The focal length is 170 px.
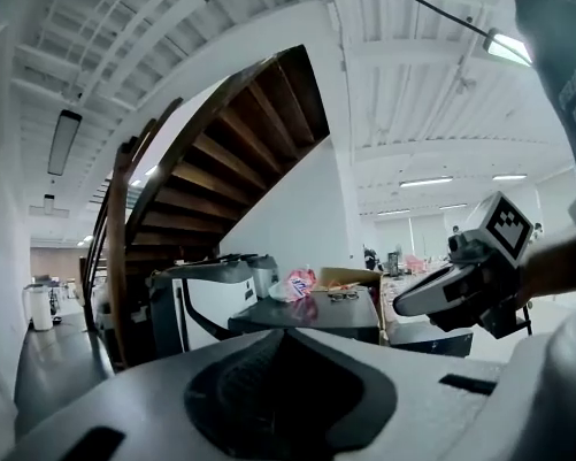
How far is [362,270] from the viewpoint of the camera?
1.499 metres

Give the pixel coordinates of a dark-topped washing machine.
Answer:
(308, 312)

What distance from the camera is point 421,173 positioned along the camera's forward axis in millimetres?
3328

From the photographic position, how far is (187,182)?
4.428ft

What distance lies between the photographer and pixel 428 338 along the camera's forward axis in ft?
2.394

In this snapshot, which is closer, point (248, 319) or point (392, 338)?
point (248, 319)

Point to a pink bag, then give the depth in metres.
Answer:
(298, 282), 0.942 metres

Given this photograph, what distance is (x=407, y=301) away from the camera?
0.182m

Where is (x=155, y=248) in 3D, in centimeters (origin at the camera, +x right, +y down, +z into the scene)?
(-152.6, 19.0, 170.7)

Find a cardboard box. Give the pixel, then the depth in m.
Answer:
(350,279), 1.503 m

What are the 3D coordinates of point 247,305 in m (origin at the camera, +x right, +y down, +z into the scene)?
(-0.259, 0.481, 1.040)

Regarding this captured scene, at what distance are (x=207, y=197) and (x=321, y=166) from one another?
1.397 meters

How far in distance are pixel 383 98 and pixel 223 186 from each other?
1.974m

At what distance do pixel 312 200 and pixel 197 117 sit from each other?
1.472 meters

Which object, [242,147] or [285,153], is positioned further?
[285,153]

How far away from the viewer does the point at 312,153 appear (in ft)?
7.013

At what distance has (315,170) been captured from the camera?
6.946 feet

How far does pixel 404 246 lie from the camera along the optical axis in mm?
4822

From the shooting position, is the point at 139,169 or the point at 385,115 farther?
the point at 385,115

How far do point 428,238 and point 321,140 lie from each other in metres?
4.866

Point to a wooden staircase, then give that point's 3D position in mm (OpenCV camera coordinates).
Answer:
(240, 148), at (-433, -768, 1529)
